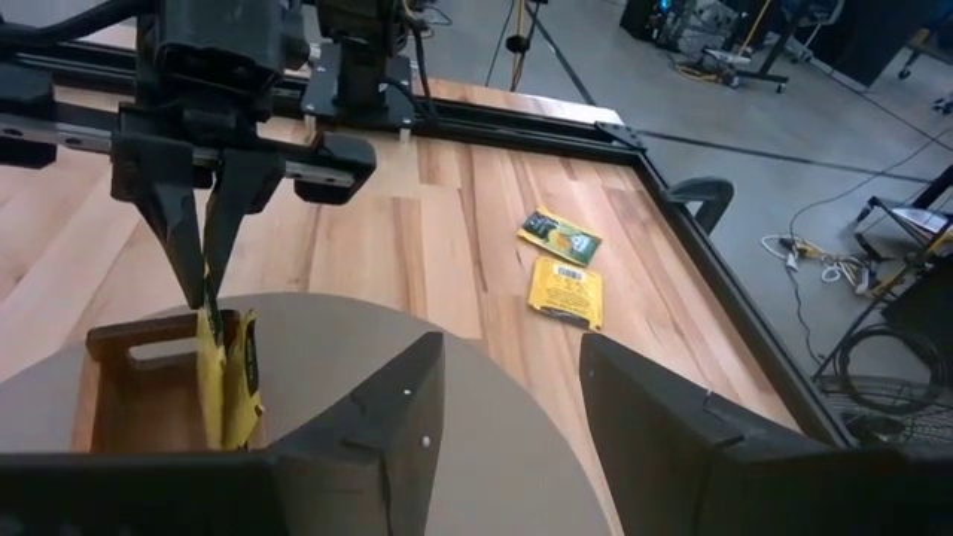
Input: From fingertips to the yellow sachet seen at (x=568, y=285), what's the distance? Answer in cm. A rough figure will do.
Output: 34 centimetres
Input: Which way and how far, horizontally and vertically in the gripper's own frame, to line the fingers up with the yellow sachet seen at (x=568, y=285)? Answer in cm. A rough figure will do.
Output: right: 7 centimetres, down: 11 centimetres
